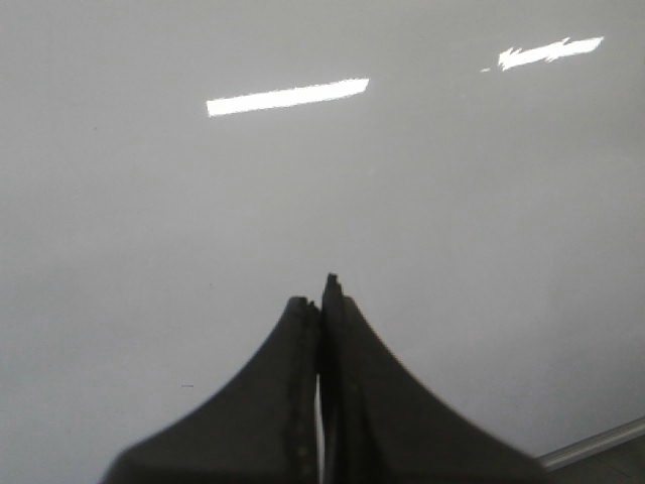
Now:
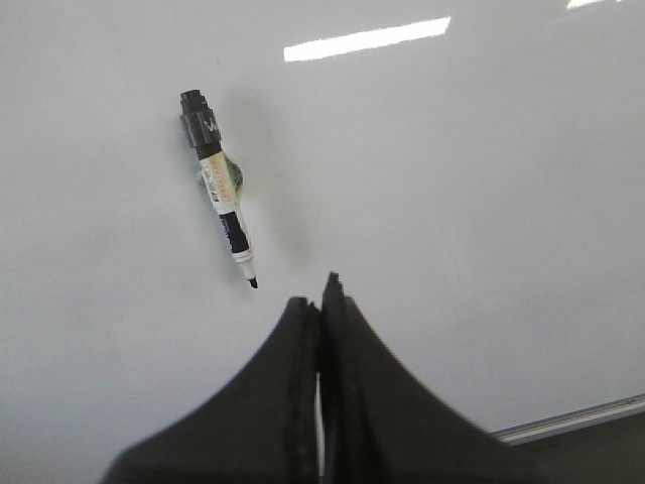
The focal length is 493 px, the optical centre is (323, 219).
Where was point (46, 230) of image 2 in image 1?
out of view
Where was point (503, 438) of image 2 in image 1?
out of view
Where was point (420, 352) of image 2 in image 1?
hidden
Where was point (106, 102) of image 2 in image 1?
out of view
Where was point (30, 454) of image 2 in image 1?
out of view
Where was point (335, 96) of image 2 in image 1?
[258, 150]
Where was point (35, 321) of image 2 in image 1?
out of view
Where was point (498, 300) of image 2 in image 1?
hidden
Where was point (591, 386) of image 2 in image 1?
hidden
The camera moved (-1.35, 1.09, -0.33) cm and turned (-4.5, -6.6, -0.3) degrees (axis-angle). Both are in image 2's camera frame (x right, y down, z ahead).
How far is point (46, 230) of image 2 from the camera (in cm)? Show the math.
In image 1: out of view, so can't triangulate
Depth ≈ 34.1 cm
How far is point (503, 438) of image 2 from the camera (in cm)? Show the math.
In image 1: out of view, so can't triangulate
Depth ≈ 43.2 cm
